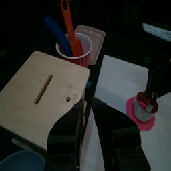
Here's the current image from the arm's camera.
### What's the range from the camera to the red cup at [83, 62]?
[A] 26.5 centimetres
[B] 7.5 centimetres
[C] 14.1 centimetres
A

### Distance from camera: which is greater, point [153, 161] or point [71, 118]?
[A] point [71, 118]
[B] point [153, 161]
B

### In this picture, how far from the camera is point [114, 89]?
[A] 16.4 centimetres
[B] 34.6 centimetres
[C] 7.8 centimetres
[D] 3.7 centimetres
B

